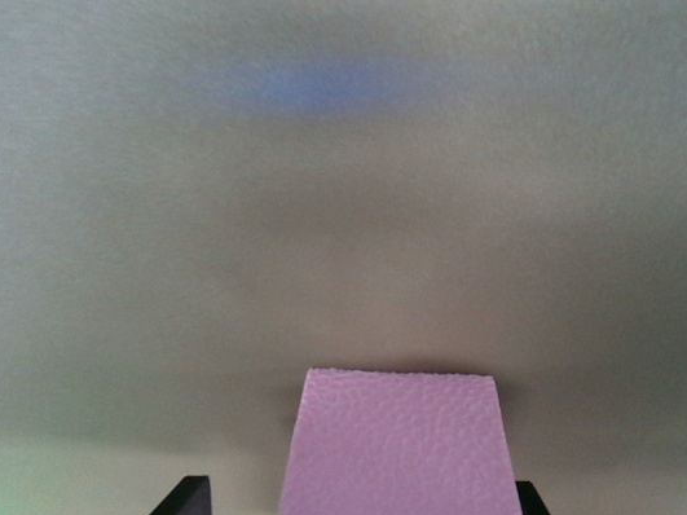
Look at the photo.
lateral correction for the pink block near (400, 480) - Right.
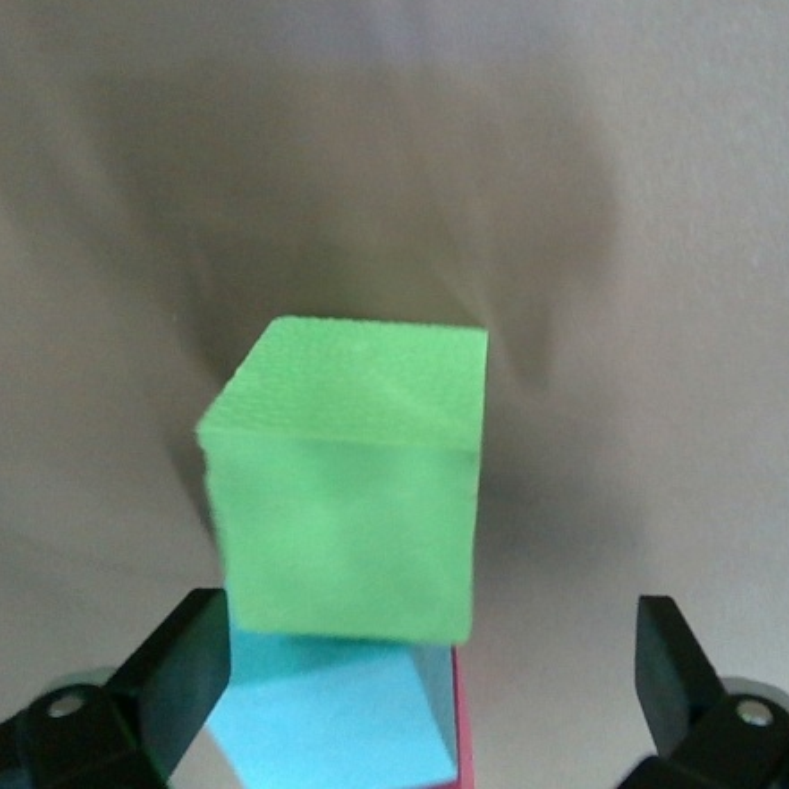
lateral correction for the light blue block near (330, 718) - Left.
